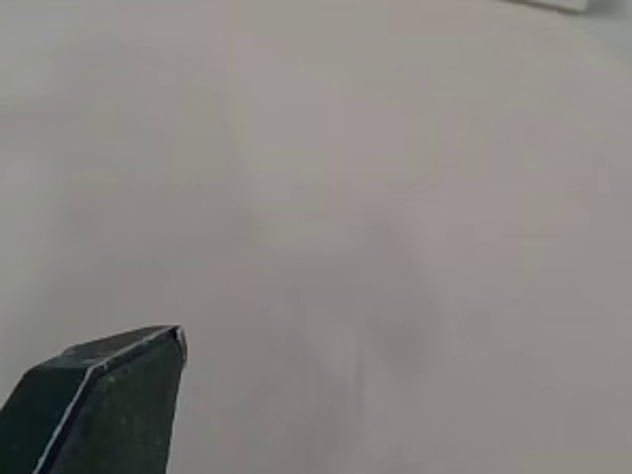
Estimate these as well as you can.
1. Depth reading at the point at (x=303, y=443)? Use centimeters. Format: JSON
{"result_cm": 19.7}
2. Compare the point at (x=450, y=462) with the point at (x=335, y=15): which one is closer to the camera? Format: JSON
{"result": "point at (x=450, y=462)"}
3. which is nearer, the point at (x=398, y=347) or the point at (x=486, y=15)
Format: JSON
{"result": "point at (x=398, y=347)"}
